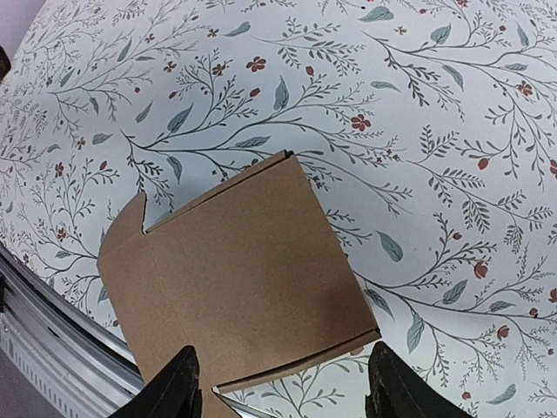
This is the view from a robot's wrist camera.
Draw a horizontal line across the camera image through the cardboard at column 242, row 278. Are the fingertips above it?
no

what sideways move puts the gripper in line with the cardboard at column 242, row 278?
left: 0.021 m

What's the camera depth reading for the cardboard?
0.154 m

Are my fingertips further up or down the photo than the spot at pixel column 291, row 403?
up

